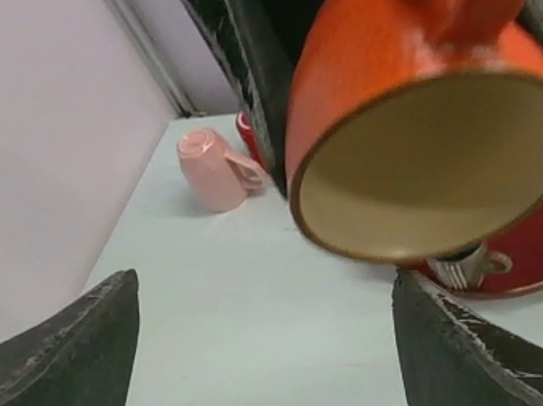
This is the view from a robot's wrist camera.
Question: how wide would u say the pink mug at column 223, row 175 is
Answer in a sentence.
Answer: I'd estimate 8.4 centimeters.

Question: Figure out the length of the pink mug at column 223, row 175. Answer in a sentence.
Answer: I'd put the pink mug at column 223, row 175 at 12.5 centimeters.

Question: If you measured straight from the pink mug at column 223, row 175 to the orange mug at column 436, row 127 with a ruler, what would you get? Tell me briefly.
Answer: 75.3 centimeters

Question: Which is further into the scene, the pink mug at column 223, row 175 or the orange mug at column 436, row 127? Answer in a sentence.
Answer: The pink mug is more distant.

